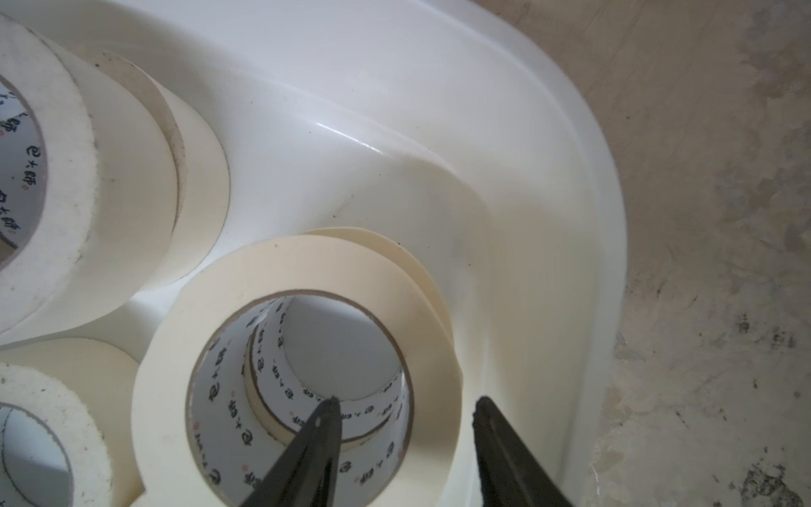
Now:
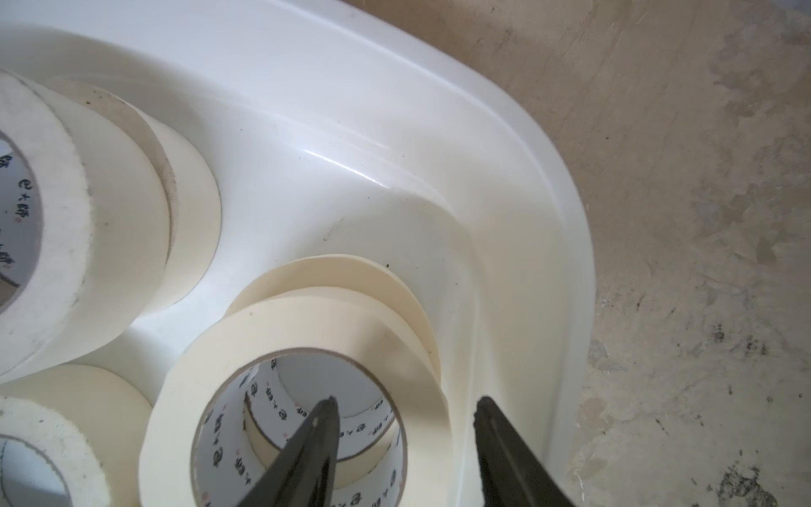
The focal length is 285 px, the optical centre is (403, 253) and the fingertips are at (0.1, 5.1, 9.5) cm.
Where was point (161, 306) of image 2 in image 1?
[166, 279]
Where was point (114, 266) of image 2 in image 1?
[120, 225]
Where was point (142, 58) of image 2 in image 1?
[153, 22]
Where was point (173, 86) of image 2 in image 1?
[185, 55]
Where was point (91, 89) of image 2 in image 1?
[101, 51]
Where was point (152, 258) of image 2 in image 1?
[158, 224]
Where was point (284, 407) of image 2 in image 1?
[291, 387]
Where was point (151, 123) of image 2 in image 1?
[160, 88]
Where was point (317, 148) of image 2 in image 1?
[328, 121]
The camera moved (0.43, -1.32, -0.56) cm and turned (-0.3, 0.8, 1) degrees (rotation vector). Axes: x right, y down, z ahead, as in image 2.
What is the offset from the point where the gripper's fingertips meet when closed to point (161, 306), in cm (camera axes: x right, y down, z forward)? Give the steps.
Same point in image 1: (166, 279)
Lens distortion: small, but non-square pixels can throw off triangulation
Estimated depth ≈ 15.9 cm
Right of the camera ≈ -13.5 cm
Down from the camera ≈ 2.8 cm
Offset = (right, down, depth) - fingertips = (-13.5, 2.8, 15.9) - (0.1, 5.1, 9.5) = (-13.6, -2.3, 6.4) cm
Between the fingers? no
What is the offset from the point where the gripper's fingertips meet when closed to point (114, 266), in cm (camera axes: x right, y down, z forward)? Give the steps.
Same point in image 1: (120, 225)
Lens distortion: small
Corrected for the turn = (120, 225) rotated by (0.3, -0.8, -1) degrees = (111, 228)
Shift in y = 228 - 266 = -38 px
Pixels from centre = 228 - 253 = -25 px
Depth = (focal length × move down - pixels from centre × move ahead) / shift = (285 × (-1.32) - (-25) × (-0.56)) / (-38) = (-376.2 - 14) / (-38) = -390.2 / (-38) = 10.3 cm
Right of the camera = (x - centre x) × depth / focal length = (114 - 403) × 10.3 / 285 = -10.4 cm
Down from the camera = (y - centre y) × depth / focal length = (266 - 253) × 10.3 / 285 = 0.5 cm
Offset = (right, down, depth) - fingertips = (-10.4, 0.5, 10.3) - (0.1, 5.1, 9.5) = (-10.5, -4.6, 0.8) cm
Between the fingers? no
